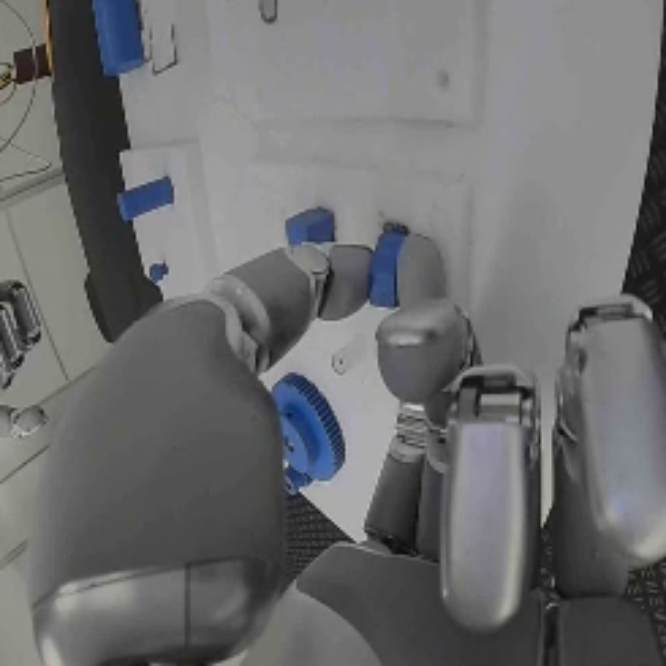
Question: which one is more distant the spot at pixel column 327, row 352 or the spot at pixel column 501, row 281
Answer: spot at pixel column 327, row 352

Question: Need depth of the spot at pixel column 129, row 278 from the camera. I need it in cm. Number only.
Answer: 49.9

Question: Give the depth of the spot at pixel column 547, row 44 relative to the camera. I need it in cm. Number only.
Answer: 7.8

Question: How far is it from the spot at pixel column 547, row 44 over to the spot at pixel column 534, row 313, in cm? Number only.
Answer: 6.7

